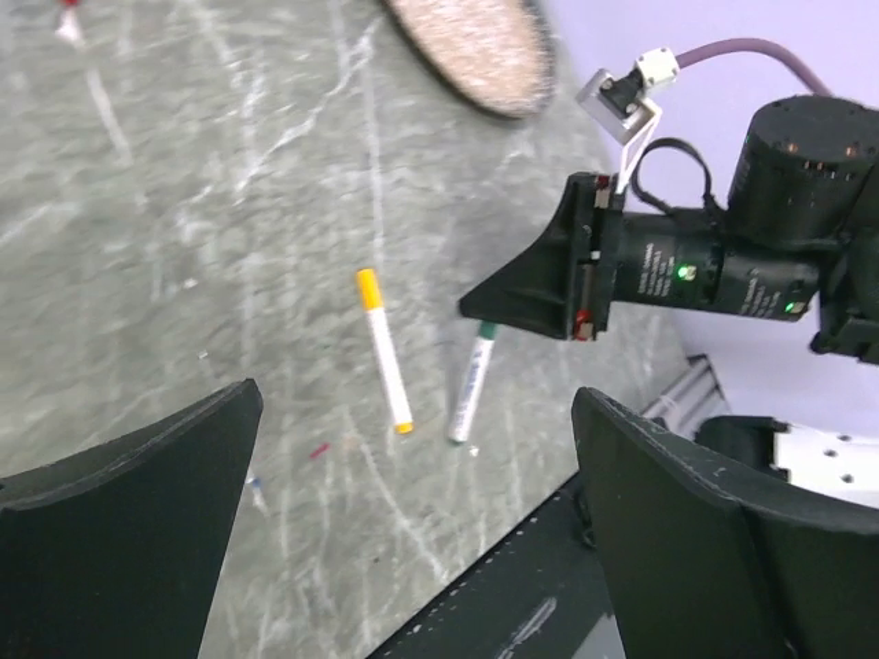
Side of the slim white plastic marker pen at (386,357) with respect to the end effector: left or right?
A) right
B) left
B) left
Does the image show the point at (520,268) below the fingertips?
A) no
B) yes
A) no
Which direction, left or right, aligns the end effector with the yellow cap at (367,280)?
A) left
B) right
A) left
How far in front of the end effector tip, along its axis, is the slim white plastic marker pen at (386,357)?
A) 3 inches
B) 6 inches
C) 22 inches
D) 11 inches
B) 6 inches
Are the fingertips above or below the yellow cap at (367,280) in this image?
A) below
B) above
A) below
